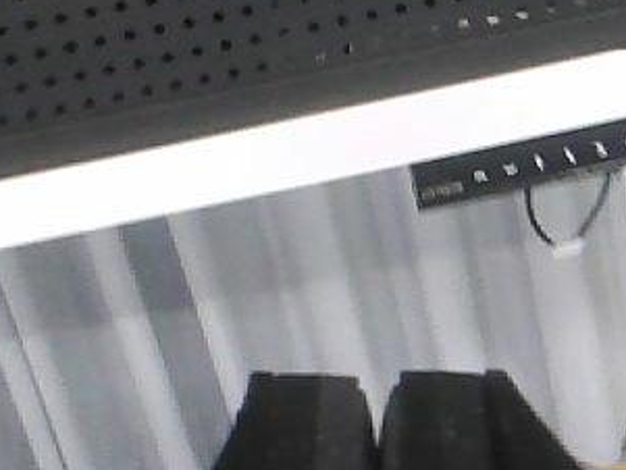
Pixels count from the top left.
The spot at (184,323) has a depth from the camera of 143.2 cm.
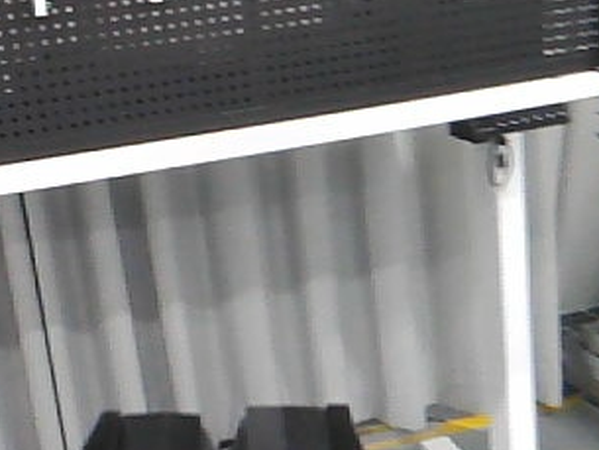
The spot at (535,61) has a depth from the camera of 124.9 cm.
